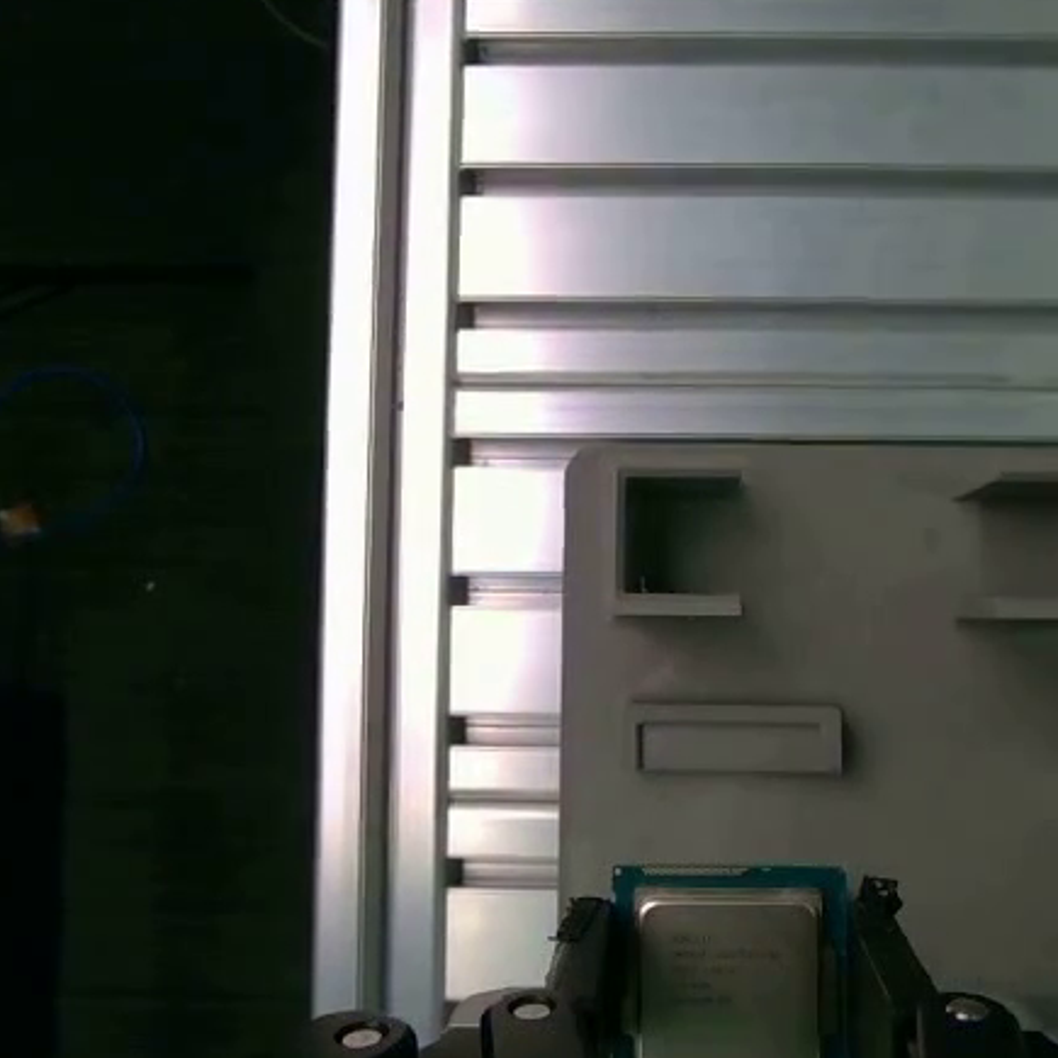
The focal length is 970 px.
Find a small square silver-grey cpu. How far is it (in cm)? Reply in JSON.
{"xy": [726, 959], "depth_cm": 14.9}
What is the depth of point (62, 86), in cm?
118.6
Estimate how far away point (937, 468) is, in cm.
26.9
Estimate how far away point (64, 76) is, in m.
1.186
